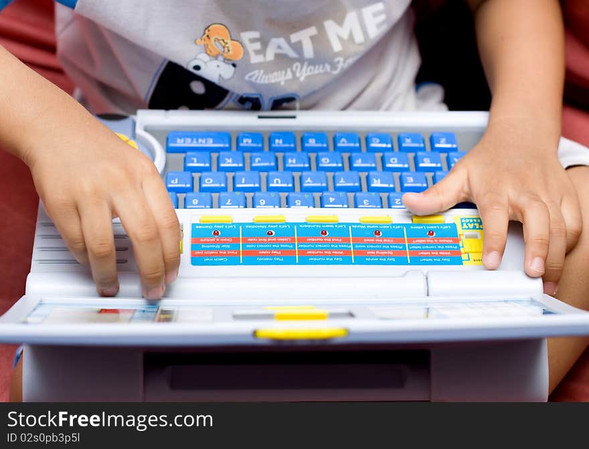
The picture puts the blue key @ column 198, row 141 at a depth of 557 mm.
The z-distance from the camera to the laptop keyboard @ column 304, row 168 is 546 mm.
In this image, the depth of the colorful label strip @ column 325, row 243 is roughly 498 mm.
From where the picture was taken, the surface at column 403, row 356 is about 501 mm away.
